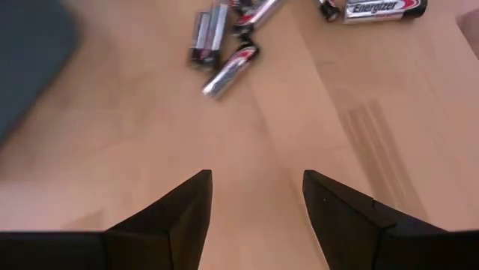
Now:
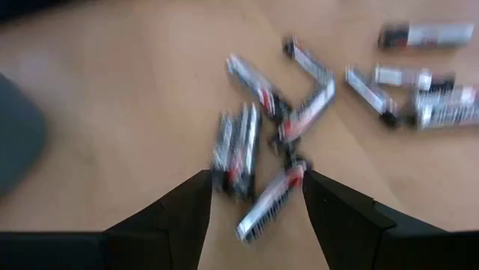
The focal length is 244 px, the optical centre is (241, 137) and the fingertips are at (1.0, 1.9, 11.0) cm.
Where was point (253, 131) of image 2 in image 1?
[220, 21]
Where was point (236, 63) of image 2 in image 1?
out of view
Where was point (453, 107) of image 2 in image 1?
[374, 3]
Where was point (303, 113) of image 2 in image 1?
[260, 5]
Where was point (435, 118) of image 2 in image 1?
[357, 11]
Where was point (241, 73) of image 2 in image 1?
out of view
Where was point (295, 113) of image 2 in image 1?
[254, 5]
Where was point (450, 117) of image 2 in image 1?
[369, 11]
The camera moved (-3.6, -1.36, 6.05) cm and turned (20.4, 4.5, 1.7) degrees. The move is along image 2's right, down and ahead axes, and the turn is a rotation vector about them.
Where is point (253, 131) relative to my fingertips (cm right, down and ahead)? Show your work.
Same point in image 1: (220, 21)
Lens distortion: small
With the camera's turn undone = (220, 21) rotated by (-20.4, -4.5, -1.7) degrees = (201, 116)
Disparity in x = 201 − 253 = -52 px
Pixels from centre = 201 − 241 = -40 px
Depth = (focal length × move right − pixels from centre × move ahead) / disparity = (244 × (-3.6) − (-40) × 6.05) / (-52) = (-878.4 − (-242)) / (-52) = -636.4 / (-52) = 12.2 cm
Right of the camera = (x − centre x) × depth / focal length = (253 − 241) × 12.2 / 244 = 0.6 cm
Down from the camera = (y − centre y) × depth / focal length = (131 − 137) × 12.2 / 244 = -0.3 cm
From the fingertips = (right, down, depth) − fingertips = (0.6, -0.3, 12.2) − (1.0, 1.9, 11.0) = (-0.4, -2.2, 1.2) cm
Would closing now pinch that exact spot? no
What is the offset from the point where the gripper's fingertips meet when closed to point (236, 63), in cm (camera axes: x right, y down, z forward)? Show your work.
Same point in image 1: out of view, so can't triangulate
Depth ≈ 15.0 cm
Right of the camera = (x − centre x) × depth / focal length = (236 − 241) × 15.0 / 244 = -0.3 cm
Down from the camera = (y − centre y) × depth / focal length = (63 − 137) × 15.0 / 244 = -4.5 cm
From the fingertips = (right, down, depth) − fingertips = (-0.3, -4.5, 15.0) − (1.0, 1.9, 11.0) = (-1.3, -6.4, 4.0) cm
Would closing now pinch that exact spot? no
